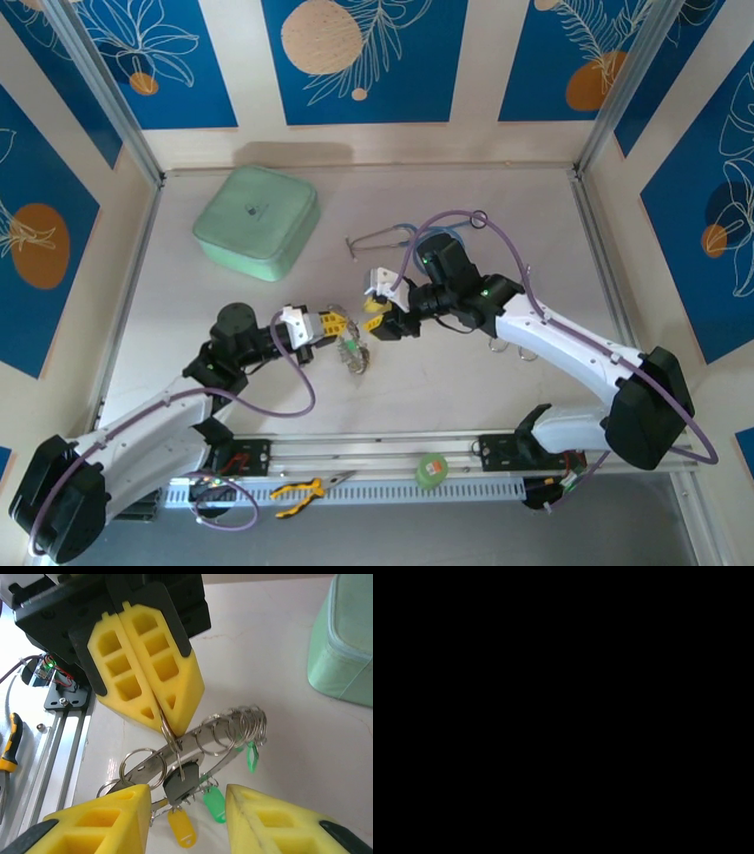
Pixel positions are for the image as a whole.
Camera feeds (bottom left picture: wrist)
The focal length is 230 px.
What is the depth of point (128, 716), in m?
0.104
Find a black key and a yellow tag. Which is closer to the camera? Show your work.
Black key: pixel (179, 785), depth ~ 12.0 cm
Yellow tag: pixel (180, 829), depth ~ 25.7 cm
Compare the depths: 12.0 < 25.7
Answer: black key
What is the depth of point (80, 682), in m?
0.385
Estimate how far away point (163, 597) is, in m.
0.106
